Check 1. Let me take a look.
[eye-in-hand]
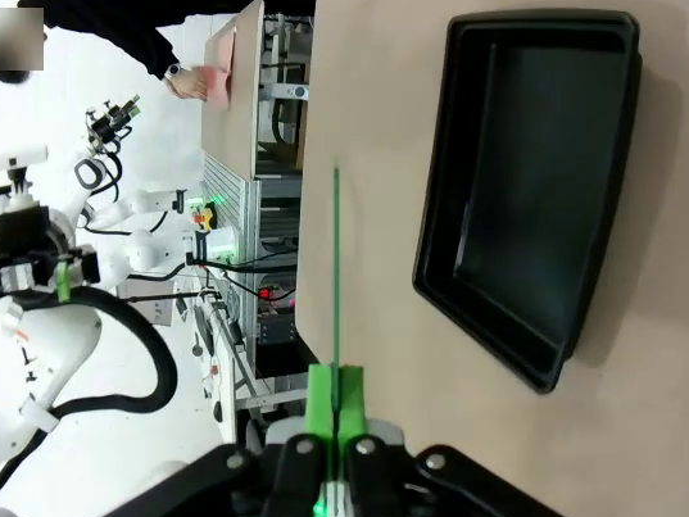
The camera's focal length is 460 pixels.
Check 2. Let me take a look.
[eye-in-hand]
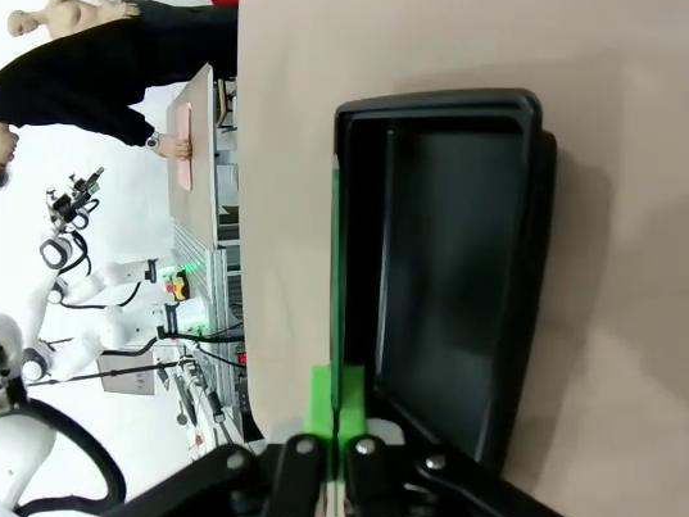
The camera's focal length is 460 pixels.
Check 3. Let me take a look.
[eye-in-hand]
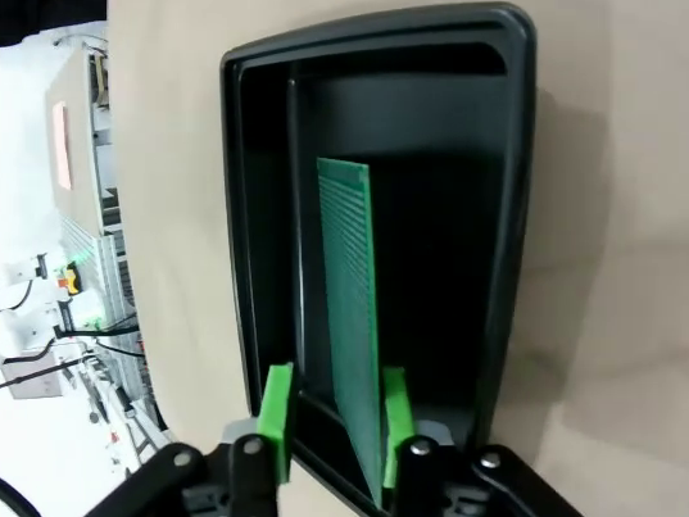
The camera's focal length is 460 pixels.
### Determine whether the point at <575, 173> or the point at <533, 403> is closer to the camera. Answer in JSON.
{"value": "point at <575, 173>"}

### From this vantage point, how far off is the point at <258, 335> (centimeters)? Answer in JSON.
{"value_cm": 22.3}

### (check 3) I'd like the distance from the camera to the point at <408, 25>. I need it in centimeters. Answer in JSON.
{"value_cm": 10.6}

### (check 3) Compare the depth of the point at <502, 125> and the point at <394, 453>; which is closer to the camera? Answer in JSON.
{"value": "point at <394, 453>"}

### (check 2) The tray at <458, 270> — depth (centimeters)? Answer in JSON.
{"value_cm": 21.6}

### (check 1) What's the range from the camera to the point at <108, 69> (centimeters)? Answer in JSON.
{"value_cm": 258.9}

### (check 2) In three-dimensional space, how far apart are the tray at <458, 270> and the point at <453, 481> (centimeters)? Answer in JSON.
{"value_cm": 13.5}

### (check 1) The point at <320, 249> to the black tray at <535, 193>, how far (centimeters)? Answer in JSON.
{"value_cm": 33.5}

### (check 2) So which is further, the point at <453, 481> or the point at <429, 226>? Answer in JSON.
{"value": "point at <429, 226>"}

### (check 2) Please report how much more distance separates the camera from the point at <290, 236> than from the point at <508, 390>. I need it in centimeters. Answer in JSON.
{"value_cm": 24.2}

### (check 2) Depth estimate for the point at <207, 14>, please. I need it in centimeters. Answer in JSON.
{"value_cm": 237.8}

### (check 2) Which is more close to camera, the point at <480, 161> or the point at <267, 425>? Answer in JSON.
{"value": "point at <480, 161>"}

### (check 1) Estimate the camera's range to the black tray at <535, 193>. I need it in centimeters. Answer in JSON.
{"value_cm": 25.2}

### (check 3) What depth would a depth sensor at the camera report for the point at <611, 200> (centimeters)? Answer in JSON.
{"value_cm": 11.1}

